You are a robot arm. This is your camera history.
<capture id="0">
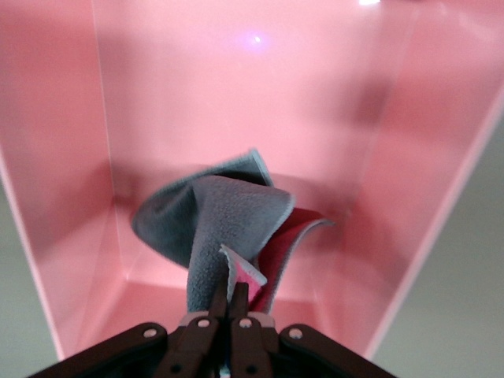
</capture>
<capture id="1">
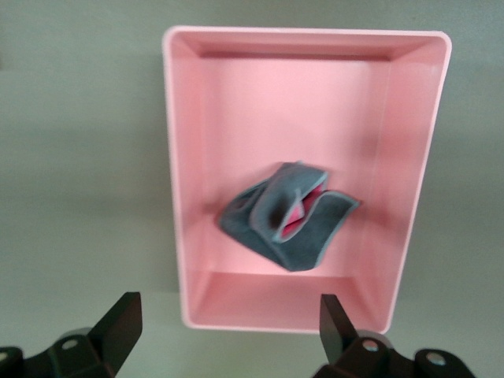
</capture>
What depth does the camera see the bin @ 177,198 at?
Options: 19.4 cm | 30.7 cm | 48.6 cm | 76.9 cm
30.7 cm
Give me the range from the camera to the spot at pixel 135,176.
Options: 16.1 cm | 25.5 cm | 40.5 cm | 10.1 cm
40.5 cm
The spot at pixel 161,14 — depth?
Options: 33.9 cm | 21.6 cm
33.9 cm
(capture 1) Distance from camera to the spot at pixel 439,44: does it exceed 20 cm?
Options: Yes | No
Yes
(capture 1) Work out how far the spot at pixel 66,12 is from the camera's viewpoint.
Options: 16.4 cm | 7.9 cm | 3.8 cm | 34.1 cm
34.1 cm
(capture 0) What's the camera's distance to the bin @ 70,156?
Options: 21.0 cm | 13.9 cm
21.0 cm
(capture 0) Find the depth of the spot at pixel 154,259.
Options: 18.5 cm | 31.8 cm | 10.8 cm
31.8 cm
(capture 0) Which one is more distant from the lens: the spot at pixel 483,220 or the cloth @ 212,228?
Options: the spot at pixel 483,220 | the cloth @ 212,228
the spot at pixel 483,220
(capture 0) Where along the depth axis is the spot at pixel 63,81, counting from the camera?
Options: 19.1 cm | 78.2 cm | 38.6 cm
19.1 cm
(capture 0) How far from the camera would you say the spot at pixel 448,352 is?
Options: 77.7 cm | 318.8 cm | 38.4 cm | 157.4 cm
38.4 cm
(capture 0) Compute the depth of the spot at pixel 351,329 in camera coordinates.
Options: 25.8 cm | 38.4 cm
25.8 cm
